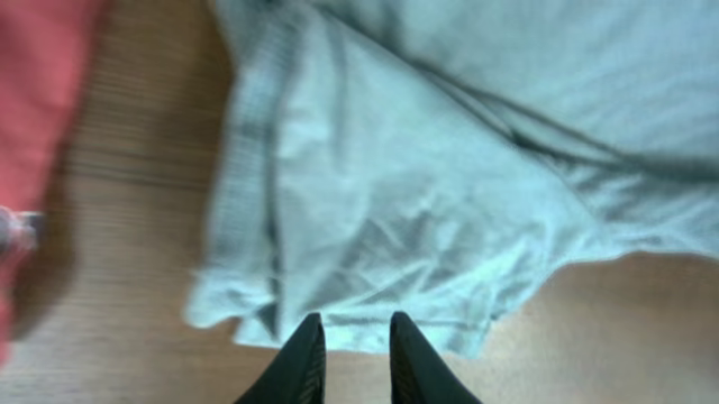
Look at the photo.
[INFO] viewer distance to pixel 504,191: 20.3 cm
[INFO] viewer distance to pixel 565,175: 21.7 cm
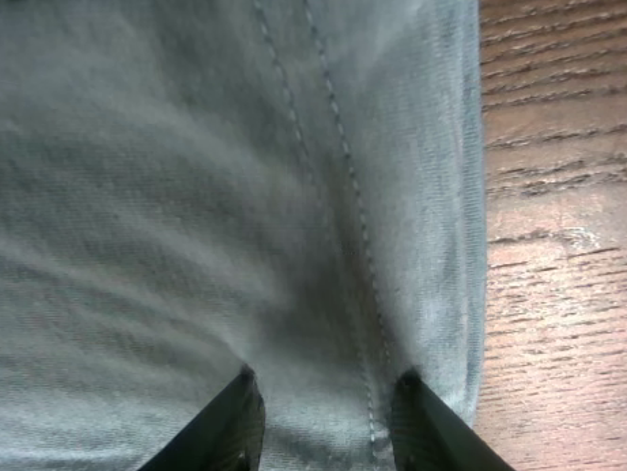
[INFO] viewer distance to pixel 308,198: 7.7 cm
[INFO] viewer distance to pixel 61,37: 6.5 cm
